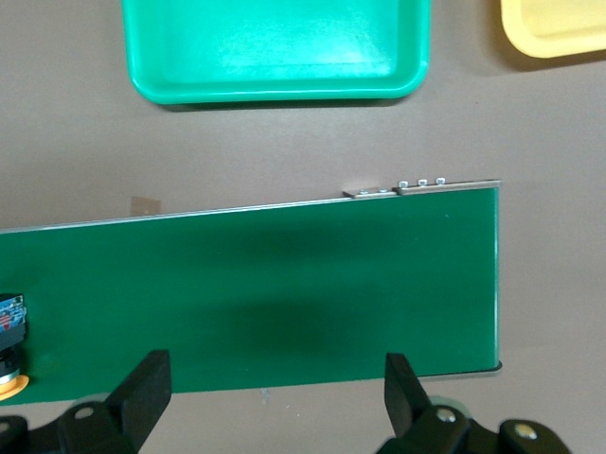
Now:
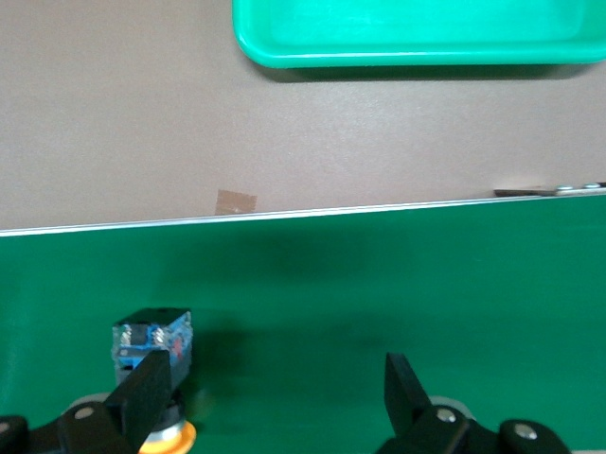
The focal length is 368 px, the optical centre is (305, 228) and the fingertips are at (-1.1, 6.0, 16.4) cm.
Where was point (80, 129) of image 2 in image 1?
[18, 149]
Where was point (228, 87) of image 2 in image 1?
[134, 116]
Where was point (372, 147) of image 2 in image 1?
[247, 160]
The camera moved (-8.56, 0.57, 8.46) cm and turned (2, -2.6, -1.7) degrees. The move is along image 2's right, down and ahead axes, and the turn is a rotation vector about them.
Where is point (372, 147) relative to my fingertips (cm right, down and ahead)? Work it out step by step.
Match in image 1: (247, 160)
Lens distortion: small
With the camera's turn undone = (247, 160) rotated by (-2, 2.6, 1.7) degrees = (266, 172)
Disparity in x = 266 - 372 = -106 px
Pixels from centre = 266 - 305 = -39 px
Depth = (focal length * move right - pixels from centre * move ahead) / disparity = (368 * (-8.56) - (-39) * 8.46) / (-106) = (-3150.08 - (-329.94)) / (-106) = -2820.14 / (-106) = 26.6 cm
Right of the camera = (x - centre x) * depth / focal length = (372 - 305) * 26.6 / 368 = 4.8 cm
Down from the camera = (y - centre y) * depth / focal length = (147 - 228) * 26.6 / 368 = -5.9 cm
From the fingertips = (right, down, depth) - fingertips = (4.8, -5.9, 26.6) - (-1.1, 6.0, 16.4) = (5.9, -11.9, 10.2) cm
Between the fingers? no
